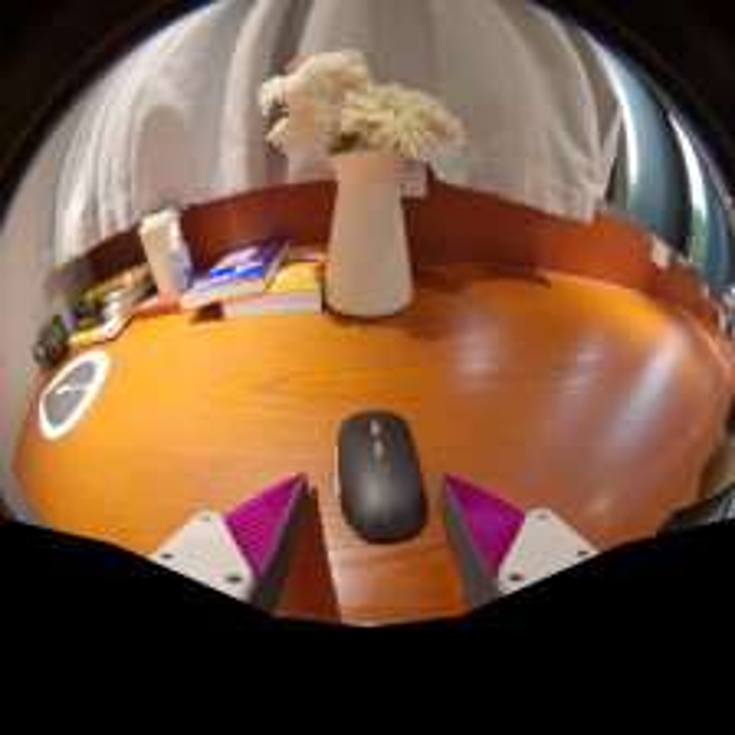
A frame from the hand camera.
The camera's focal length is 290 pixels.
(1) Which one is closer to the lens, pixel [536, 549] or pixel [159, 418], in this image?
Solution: pixel [536, 549]
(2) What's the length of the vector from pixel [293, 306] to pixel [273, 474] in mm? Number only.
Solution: 248
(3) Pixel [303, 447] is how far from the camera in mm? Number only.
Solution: 226
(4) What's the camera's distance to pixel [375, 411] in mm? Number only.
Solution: 227
